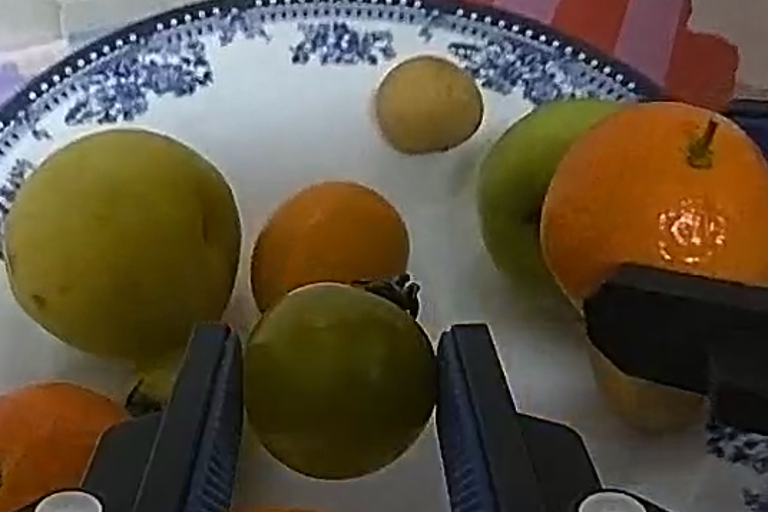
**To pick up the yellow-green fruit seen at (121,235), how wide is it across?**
approx. 4.7 centimetres

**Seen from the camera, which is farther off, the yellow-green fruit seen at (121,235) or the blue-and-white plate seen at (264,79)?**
the blue-and-white plate

